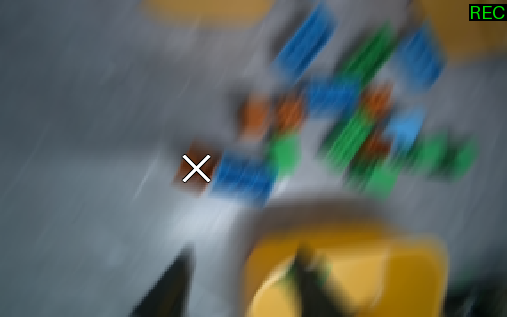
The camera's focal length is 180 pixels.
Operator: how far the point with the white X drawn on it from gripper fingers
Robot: 10.5 centimeters
